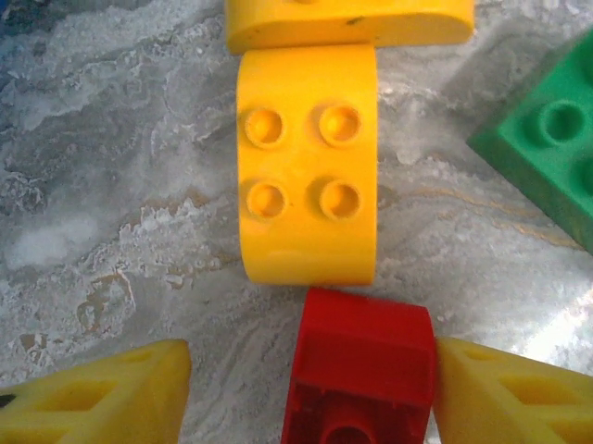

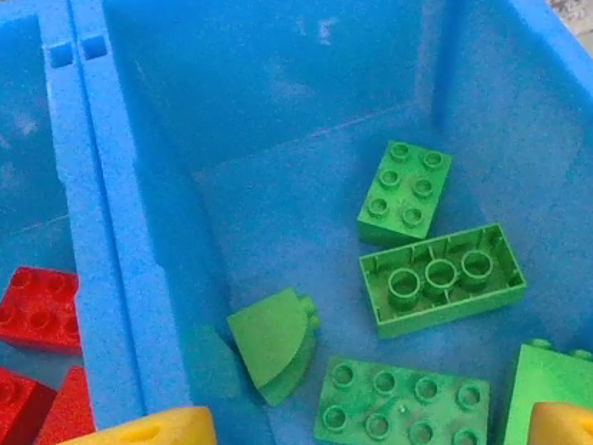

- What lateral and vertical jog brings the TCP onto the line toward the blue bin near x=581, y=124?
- Roughly 6.6 centimeters to the right and 2.4 centimeters up.
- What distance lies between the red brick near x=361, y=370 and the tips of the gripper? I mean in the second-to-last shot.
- That's about 1.5 centimeters.
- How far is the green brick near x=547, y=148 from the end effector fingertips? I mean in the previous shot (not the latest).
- 7.4 centimeters.
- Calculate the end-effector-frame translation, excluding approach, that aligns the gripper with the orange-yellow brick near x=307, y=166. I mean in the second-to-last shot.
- Translate 0.0 centimeters to the right and 4.8 centimeters up.
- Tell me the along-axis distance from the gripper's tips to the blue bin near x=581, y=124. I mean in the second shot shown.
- That'd be 10.4 centimeters.
